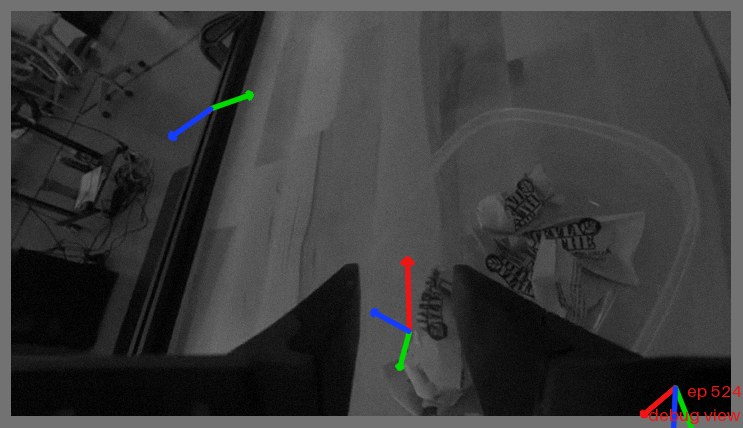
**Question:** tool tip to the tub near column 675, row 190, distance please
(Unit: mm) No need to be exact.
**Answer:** Close to 123 mm.

